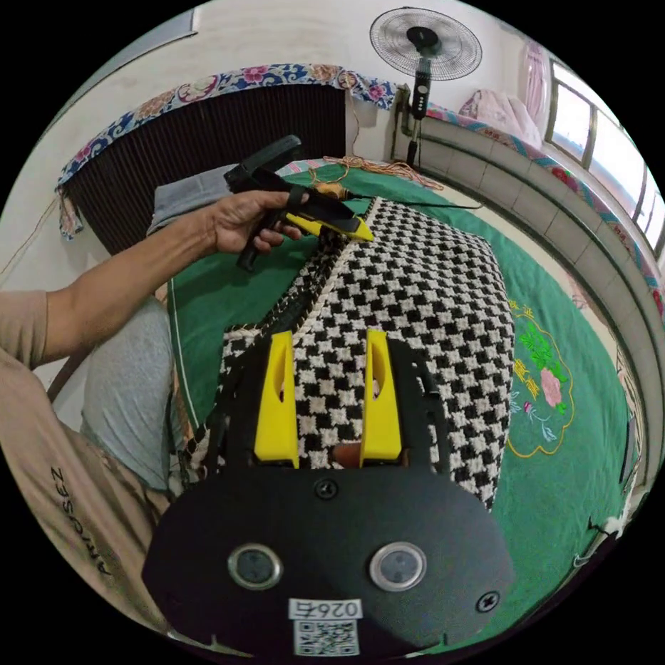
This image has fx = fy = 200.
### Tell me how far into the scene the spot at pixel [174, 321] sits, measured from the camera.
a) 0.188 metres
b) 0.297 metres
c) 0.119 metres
b

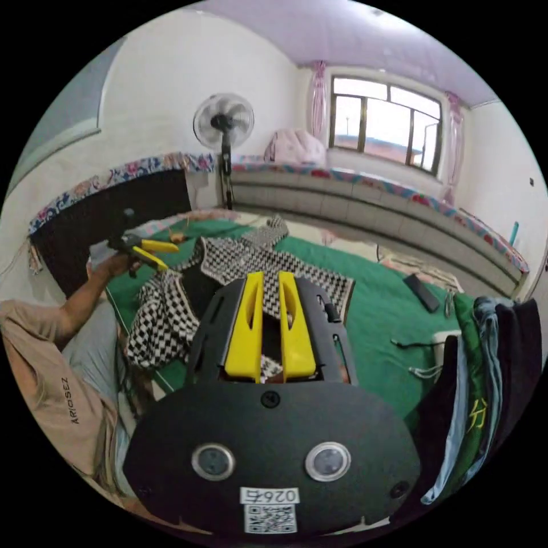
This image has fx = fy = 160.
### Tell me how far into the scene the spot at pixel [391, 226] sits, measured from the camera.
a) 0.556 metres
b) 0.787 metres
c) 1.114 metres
c

